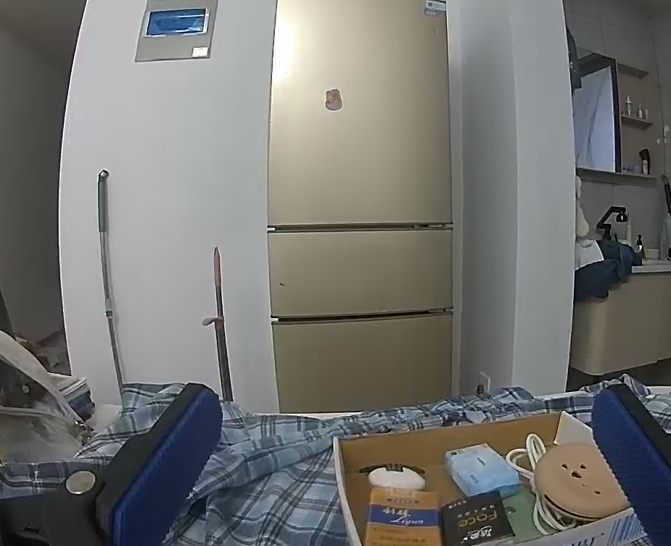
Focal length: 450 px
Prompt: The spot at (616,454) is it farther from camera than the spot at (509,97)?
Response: no

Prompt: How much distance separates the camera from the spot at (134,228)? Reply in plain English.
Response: Approximately 5.4 ft.

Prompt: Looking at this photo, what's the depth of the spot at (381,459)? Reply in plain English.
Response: The depth is 1.3 ft.

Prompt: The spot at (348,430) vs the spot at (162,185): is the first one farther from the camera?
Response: no

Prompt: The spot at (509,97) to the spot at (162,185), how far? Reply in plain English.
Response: Best guess: 4.4 ft.

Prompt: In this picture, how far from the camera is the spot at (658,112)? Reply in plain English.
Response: The depth is 6.0 ft.

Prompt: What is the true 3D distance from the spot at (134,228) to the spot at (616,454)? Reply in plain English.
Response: I get 5.9 ft.

